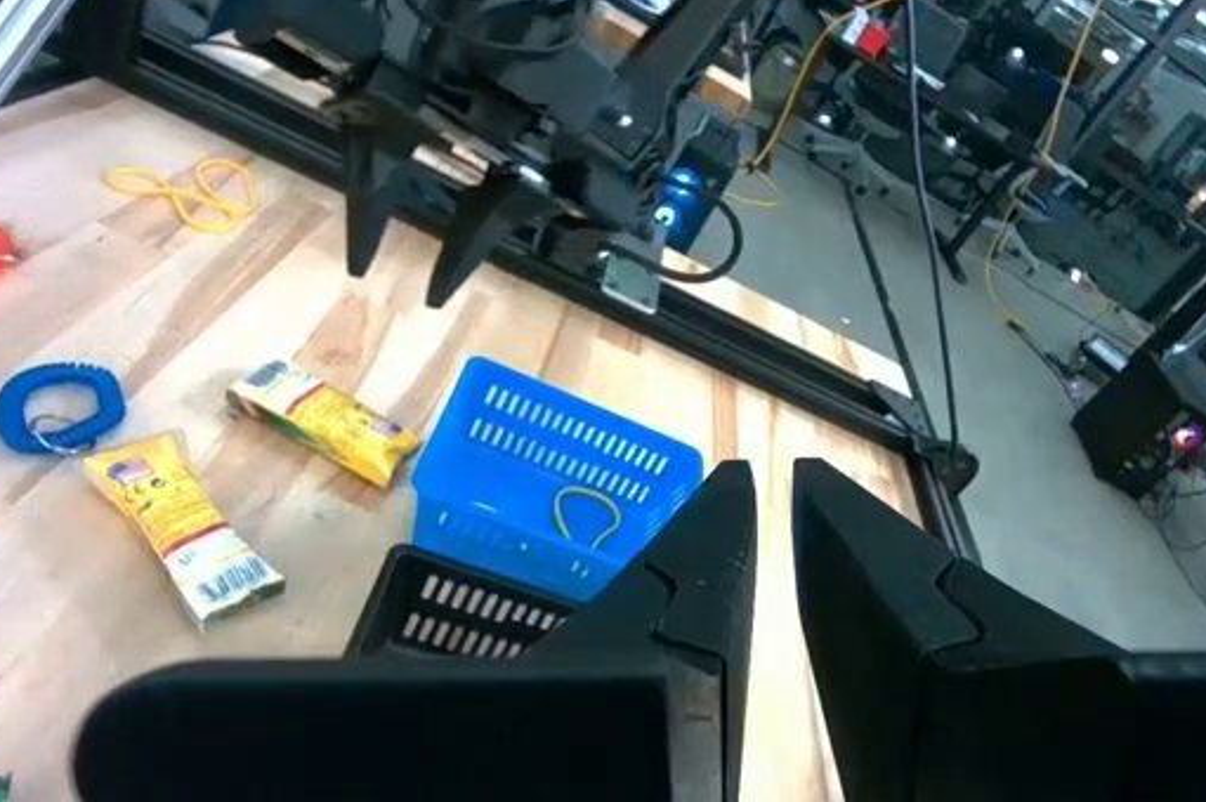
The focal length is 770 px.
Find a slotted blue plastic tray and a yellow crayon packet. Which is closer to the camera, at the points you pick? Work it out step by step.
Slotted blue plastic tray: at (527, 444), depth ≈ 46.8 cm
Yellow crayon packet: at (282, 392), depth ≈ 40.2 cm
Depths: 40.2 < 46.8
Closer to the camera: yellow crayon packet
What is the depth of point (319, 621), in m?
0.342
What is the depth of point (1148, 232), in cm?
423.5
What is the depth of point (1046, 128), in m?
4.008
